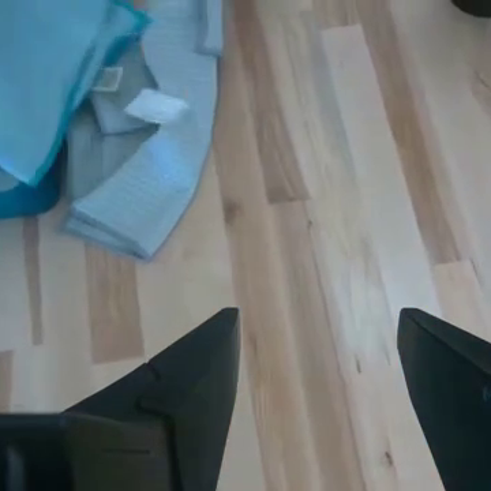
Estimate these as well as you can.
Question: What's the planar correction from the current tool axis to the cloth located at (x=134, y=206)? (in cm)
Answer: left by 14.1 centimeters, then down by 5.0 centimeters

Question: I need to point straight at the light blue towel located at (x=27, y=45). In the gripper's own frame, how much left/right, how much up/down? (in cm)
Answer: left by 21.6 centimeters, then up by 8.6 centimeters

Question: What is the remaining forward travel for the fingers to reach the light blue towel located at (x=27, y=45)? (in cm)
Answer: 30.1 centimeters

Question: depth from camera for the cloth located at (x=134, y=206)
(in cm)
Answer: 40.5 centimeters

